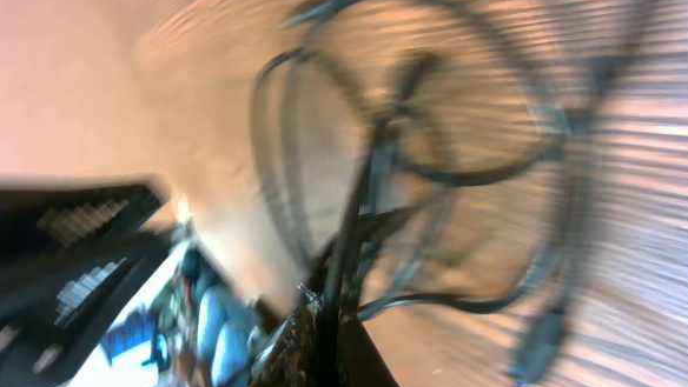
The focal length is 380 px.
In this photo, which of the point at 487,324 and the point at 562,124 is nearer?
the point at 562,124

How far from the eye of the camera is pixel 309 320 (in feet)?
0.27

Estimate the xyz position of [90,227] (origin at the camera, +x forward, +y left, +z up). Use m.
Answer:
(0.173, 0.117, -0.016)

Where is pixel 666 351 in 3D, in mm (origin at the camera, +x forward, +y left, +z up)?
(118, -97, -48)

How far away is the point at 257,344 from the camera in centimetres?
45.7

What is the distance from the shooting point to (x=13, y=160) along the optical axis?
2.119 feet

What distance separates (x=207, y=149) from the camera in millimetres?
479

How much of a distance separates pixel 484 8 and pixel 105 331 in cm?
19.1

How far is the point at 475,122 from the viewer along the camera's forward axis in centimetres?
14.5

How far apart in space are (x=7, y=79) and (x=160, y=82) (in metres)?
0.28

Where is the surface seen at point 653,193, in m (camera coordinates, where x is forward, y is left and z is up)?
(0.106, -0.085, 0.000)

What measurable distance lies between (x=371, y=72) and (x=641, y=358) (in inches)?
5.88

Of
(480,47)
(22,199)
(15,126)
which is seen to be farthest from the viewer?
(15,126)

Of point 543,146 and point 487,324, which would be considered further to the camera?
point 487,324

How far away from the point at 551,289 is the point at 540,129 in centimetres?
6.1

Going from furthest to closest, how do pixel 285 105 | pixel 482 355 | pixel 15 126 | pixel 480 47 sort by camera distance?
pixel 15 126
pixel 285 105
pixel 482 355
pixel 480 47

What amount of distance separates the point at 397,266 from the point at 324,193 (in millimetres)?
74

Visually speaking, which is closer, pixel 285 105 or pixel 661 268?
pixel 661 268

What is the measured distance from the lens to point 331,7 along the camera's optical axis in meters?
0.19

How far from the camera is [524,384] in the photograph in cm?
17.1

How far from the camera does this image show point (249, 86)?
1.002ft

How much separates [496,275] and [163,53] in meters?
0.52

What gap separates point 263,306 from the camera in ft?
1.67
